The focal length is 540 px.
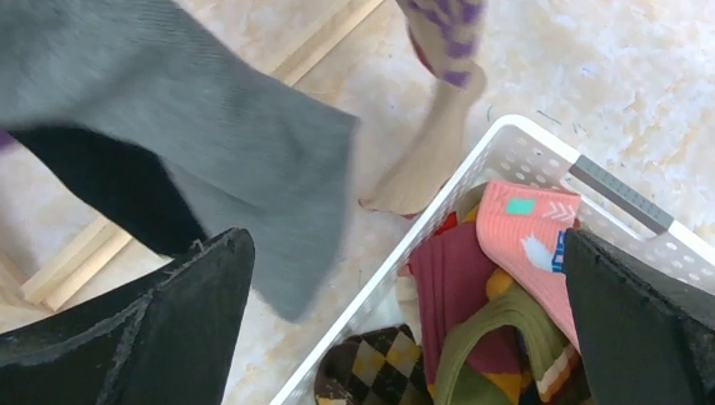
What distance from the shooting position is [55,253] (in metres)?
0.461

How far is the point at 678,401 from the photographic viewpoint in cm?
8.4

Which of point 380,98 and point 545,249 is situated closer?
point 545,249

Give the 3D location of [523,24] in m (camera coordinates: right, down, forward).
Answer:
(0.164, -0.177, 0.514)

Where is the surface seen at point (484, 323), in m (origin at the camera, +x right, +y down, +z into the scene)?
(0.075, 0.071, 0.317)

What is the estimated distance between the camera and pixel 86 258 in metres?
0.435

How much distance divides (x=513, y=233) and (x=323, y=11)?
285mm

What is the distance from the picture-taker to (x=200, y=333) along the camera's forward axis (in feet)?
0.385

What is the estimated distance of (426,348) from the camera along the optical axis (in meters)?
0.385

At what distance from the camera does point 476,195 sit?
439mm

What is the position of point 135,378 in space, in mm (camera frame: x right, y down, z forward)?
(-35, 28, 91)

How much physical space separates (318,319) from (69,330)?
14.20 inches

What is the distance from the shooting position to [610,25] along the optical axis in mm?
511

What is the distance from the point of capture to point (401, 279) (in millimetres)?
429

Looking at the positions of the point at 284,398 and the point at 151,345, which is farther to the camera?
the point at 284,398

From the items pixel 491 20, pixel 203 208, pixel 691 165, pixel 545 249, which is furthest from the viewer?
pixel 491 20

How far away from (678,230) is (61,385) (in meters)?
0.392

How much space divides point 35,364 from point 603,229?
419mm

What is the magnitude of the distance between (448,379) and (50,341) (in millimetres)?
270

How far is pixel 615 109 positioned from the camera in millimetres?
484

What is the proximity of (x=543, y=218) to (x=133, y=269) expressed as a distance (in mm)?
328

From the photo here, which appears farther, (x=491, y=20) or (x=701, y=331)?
(x=491, y=20)

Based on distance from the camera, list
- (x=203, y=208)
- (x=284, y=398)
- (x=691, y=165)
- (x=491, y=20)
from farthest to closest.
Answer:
(x=491, y=20) → (x=691, y=165) → (x=284, y=398) → (x=203, y=208)
